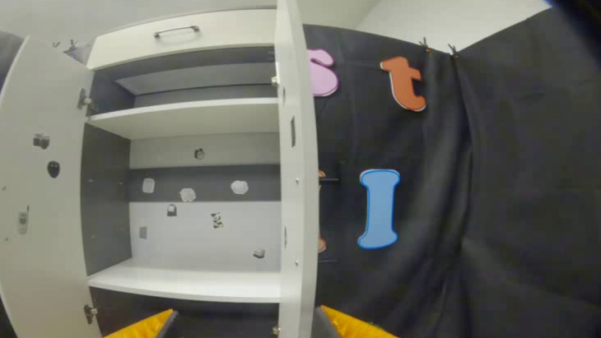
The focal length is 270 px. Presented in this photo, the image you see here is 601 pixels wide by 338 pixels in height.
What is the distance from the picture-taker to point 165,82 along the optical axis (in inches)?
27.24

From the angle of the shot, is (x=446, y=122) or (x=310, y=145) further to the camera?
(x=446, y=122)

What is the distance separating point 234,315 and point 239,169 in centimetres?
56.9

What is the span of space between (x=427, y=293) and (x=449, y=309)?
177 millimetres

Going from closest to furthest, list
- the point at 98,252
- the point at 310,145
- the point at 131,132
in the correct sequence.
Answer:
1. the point at 310,145
2. the point at 98,252
3. the point at 131,132

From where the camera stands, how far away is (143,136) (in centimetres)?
72.1

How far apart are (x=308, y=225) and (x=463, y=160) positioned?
1.022 m

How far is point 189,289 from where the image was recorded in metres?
0.492

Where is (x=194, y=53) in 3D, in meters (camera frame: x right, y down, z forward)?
(-0.233, -0.326, 0.545)

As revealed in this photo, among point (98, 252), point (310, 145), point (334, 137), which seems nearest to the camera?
point (310, 145)

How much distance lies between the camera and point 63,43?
69.0 cm

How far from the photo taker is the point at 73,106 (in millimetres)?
416

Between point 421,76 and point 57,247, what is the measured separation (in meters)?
1.386

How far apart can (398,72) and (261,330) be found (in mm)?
1194

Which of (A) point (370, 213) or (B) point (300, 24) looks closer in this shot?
(B) point (300, 24)

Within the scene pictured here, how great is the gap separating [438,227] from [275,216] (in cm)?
68.1

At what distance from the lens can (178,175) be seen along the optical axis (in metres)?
0.756

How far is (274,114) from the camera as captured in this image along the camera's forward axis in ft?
2.030

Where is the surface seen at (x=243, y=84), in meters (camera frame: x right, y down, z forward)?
(-0.171, -0.318, 0.805)

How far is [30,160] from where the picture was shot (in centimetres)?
28.4

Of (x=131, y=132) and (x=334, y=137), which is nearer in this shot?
(x=131, y=132)

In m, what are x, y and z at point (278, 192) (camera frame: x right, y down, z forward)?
(-0.066, 0.080, 0.798)

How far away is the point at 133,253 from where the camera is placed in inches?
27.38
